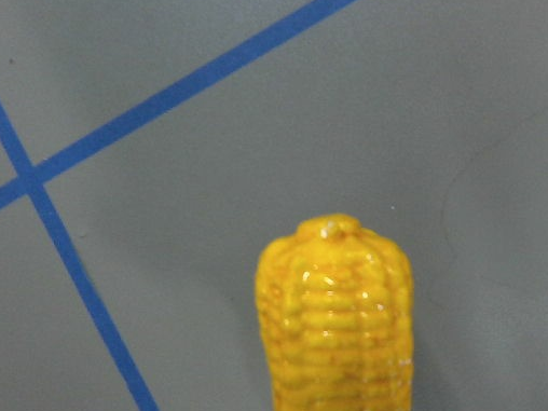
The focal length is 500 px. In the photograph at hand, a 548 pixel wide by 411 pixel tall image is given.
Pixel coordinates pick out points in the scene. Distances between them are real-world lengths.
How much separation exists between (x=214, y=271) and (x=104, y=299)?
61 mm

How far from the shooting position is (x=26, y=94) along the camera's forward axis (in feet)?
0.847

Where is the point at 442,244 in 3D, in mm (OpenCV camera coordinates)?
(79, 18, 231)

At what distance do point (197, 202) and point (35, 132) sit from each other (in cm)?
9.3

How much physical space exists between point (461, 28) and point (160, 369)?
0.727 feet

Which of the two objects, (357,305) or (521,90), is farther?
(521,90)

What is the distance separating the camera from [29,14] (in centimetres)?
25.4

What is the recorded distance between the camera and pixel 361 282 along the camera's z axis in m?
0.155

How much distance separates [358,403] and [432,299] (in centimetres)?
9.9

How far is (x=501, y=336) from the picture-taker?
0.230 meters

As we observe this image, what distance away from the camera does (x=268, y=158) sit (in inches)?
9.49

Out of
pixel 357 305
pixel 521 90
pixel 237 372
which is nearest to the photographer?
pixel 357 305

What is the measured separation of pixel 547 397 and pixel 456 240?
0.085 m

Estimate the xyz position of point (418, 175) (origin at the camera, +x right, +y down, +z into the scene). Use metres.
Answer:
(0.067, -0.014, 0.230)

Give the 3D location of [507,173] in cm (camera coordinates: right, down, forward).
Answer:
(10.7, -1.5, 22.3)

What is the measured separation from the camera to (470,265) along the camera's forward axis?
23.0 centimetres

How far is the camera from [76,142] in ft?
0.841

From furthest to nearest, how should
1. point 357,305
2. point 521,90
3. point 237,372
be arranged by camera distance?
1. point 237,372
2. point 521,90
3. point 357,305

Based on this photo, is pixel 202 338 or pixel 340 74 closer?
pixel 340 74

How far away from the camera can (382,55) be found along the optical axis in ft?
0.747

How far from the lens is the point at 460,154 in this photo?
226 millimetres

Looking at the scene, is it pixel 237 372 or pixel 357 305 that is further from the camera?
pixel 237 372

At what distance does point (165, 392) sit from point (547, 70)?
0.241 m
